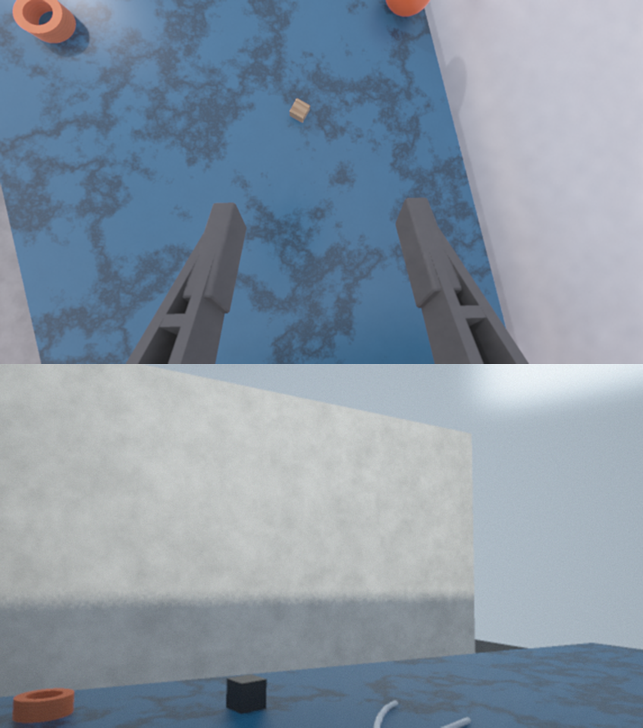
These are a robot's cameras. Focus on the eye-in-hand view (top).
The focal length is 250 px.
<question>How far should the end effector advance along its axis to be level with the roll of tape?</question>
<answer>27.7 cm.</answer>
<question>how far till the fingertips are even with the block</question>
<answer>22.7 cm.</answer>
<question>Give the lateral move that would center the gripper on the block.</question>
<answer>Left: 2.3 cm.</answer>
<question>to reach the roll of tape do the jaws go right?</question>
<answer>No.</answer>
